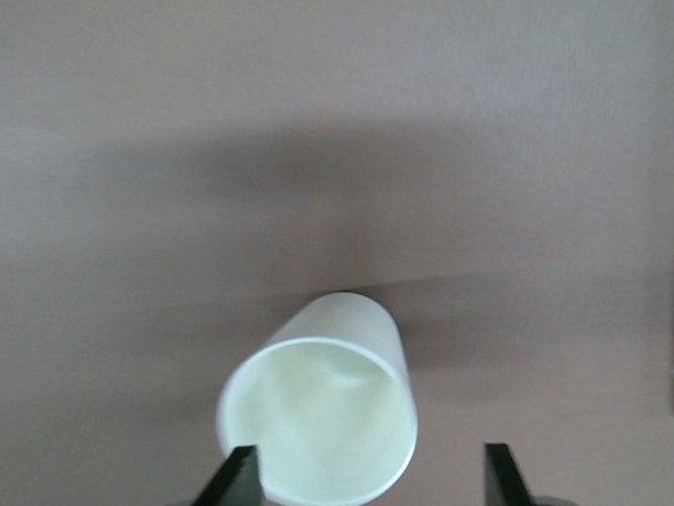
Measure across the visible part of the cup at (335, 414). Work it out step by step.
True size: about 7.2 cm
Endpoints: (265, 343), (398, 477)
Apparent size = sqrt((398 - 265)^2 + (477 - 343)^2) = 189 px
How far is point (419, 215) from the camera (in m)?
0.241
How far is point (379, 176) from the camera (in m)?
0.236
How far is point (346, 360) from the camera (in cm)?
26.0
